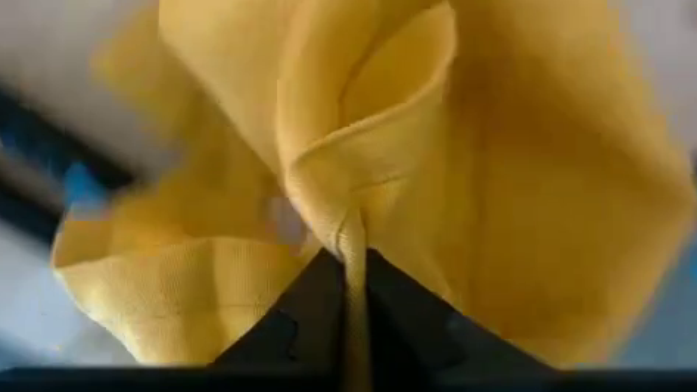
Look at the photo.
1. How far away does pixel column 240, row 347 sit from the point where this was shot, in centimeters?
About 6.2 cm.
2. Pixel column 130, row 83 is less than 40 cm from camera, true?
Yes
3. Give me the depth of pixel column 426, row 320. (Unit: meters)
0.073 m from the camera.
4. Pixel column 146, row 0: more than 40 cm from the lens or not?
No
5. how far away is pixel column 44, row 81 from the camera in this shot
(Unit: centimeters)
Approximately 24.4 cm.
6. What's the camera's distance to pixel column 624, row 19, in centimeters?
About 24.4 cm.
